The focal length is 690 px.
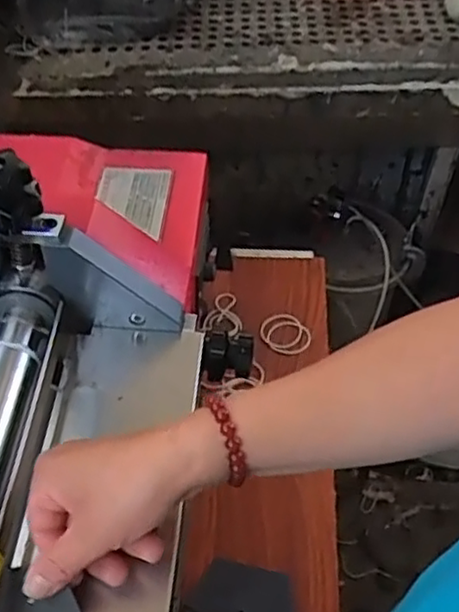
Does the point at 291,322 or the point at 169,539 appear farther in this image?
the point at 291,322

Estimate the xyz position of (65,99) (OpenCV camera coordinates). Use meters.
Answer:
(-0.219, -0.269, 0.928)

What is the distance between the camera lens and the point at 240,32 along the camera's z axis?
1.032 metres

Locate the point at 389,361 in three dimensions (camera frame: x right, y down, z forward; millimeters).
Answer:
(84, 30, 373)

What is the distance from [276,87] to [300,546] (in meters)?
0.596

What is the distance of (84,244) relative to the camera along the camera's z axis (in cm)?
47.8

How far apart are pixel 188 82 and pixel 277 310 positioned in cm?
34.4

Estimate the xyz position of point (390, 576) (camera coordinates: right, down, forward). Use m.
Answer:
(0.309, 0.521, 1.308)

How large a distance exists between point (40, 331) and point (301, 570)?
304 mm

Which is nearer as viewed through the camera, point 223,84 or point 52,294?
point 52,294

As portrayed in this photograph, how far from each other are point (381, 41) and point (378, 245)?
0.423 meters

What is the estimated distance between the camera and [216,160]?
1.565 meters

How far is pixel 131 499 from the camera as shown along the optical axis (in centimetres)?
35.2

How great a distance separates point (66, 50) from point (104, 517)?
816mm

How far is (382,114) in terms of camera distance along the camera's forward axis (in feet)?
3.085

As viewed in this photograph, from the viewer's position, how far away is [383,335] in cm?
38.5

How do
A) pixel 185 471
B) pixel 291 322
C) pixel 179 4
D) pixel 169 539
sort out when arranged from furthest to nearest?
pixel 179 4
pixel 291 322
pixel 169 539
pixel 185 471

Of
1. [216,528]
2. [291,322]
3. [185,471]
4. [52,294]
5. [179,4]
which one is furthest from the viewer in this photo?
[179,4]

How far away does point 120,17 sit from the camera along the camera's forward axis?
3.245 feet

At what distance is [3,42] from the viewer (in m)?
0.996

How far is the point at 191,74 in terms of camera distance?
3.106 ft

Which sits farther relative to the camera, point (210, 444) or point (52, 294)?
point (52, 294)

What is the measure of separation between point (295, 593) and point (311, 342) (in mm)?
284
